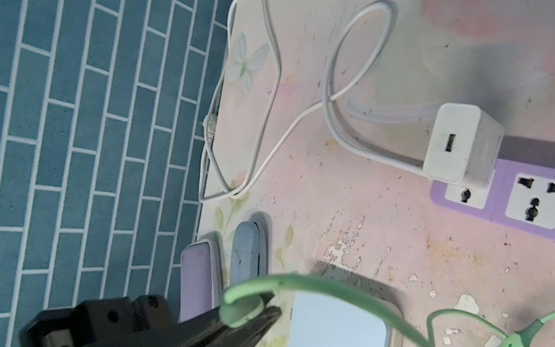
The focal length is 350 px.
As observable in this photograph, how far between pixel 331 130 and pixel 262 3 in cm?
28.7

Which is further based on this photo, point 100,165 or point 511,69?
point 100,165

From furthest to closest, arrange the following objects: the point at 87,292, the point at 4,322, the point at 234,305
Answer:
the point at 87,292 → the point at 4,322 → the point at 234,305

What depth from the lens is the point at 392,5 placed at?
412 mm

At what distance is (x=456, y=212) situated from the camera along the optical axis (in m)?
0.33

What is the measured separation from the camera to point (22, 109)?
0.53 m

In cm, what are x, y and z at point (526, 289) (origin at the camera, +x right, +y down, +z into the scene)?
(20.6, 9.0, 27.6)

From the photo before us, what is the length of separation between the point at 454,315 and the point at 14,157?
61.2 cm

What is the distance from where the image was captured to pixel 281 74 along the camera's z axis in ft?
1.78

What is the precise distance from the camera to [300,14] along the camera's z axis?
0.53 meters

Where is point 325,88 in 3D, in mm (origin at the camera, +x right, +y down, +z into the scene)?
(66, -105, 465)

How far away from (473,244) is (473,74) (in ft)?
0.50

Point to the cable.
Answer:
(298, 283)

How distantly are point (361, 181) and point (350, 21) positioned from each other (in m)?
0.19

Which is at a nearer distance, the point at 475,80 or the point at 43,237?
the point at 475,80

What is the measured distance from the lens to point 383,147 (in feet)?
1.30

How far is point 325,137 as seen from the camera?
45.9 centimetres

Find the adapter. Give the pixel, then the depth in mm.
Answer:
(463, 144), 249 mm

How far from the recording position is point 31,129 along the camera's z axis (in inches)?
21.37
